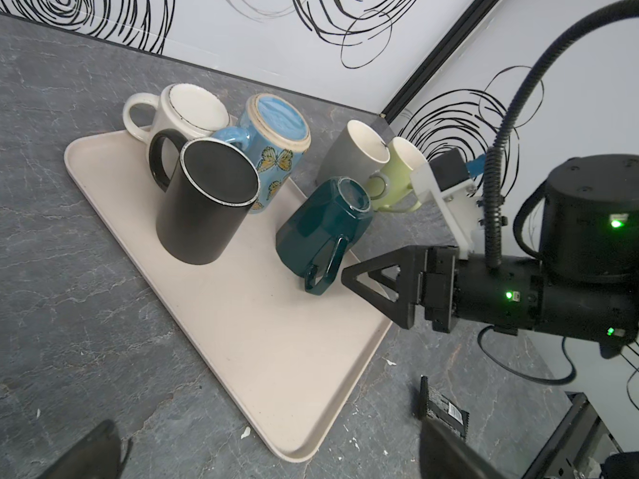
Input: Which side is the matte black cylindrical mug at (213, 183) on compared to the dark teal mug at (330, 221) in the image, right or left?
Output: Left
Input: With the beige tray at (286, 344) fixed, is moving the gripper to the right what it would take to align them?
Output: Yes
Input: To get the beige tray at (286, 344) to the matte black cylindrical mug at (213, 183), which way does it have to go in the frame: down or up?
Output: Up
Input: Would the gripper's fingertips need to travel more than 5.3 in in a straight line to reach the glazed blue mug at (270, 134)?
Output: Yes
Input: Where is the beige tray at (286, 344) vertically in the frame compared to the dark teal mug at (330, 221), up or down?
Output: Down
